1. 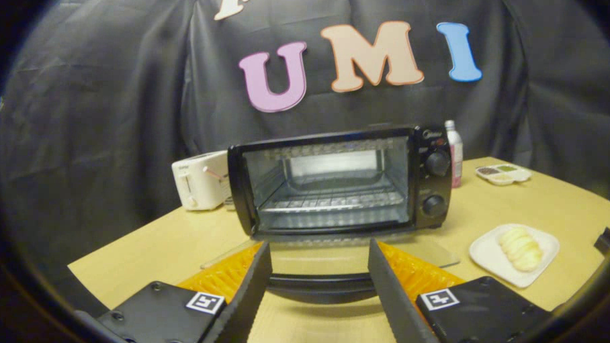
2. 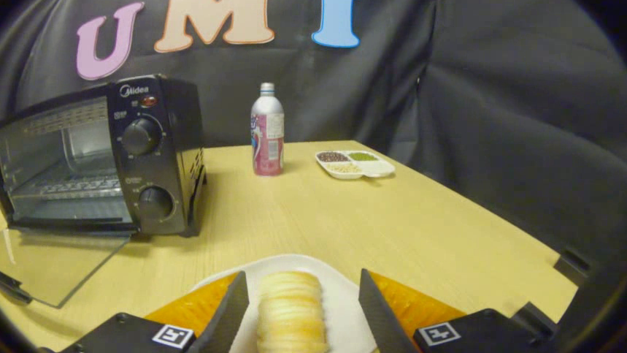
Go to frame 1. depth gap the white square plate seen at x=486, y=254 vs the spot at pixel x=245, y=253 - 8.2 cm.
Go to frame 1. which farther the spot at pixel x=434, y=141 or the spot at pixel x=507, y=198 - The spot at pixel x=507, y=198.
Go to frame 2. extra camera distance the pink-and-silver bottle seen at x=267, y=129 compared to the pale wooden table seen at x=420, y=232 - 15.4 cm.
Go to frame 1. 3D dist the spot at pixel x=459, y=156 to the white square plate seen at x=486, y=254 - 36.5 cm.
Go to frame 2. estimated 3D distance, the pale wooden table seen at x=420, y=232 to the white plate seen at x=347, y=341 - 21.3 cm.
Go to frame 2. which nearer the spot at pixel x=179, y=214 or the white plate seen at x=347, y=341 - The white plate seen at x=347, y=341.
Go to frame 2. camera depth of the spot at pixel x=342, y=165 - 50.0 cm.
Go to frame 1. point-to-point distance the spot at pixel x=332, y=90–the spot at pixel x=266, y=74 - 28.3 cm.
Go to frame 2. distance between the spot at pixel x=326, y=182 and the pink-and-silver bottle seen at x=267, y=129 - 16.5 cm.
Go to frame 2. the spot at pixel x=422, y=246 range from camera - 26.9 cm.
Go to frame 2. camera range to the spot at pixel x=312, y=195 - 39.9 cm.
